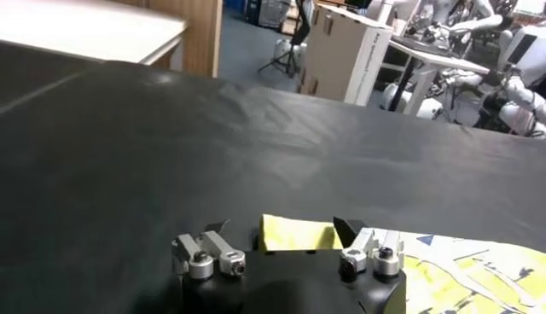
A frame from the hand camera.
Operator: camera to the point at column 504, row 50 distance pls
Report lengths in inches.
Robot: Roughly 70.9 inches
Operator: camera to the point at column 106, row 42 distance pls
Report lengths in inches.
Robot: Roughly 23.6 inches
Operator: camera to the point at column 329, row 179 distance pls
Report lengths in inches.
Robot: Roughly 12.5 inches
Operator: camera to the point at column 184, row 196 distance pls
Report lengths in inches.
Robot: Roughly 9.9 inches
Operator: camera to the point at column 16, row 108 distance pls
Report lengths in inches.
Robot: Roughly 12.3 inches
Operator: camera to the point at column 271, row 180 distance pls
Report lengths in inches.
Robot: Roughly 11.6 inches
